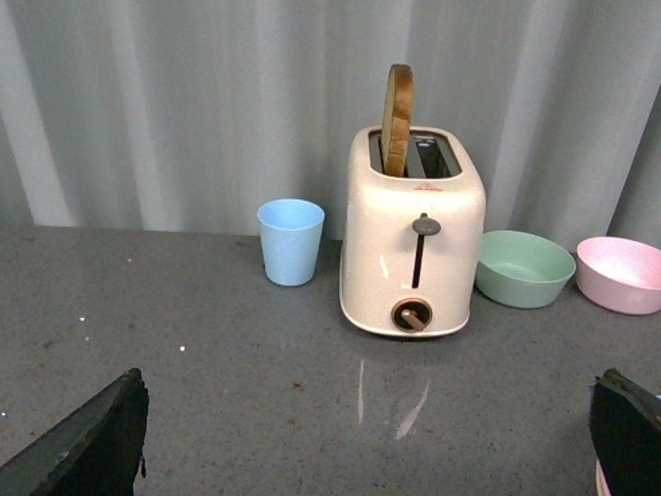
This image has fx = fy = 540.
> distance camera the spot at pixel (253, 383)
19.6 in
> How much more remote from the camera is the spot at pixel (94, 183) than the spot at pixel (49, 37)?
4.4 in
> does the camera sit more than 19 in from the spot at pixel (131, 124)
yep
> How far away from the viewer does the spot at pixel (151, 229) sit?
30.3 in
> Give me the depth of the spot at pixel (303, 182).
28.9 in
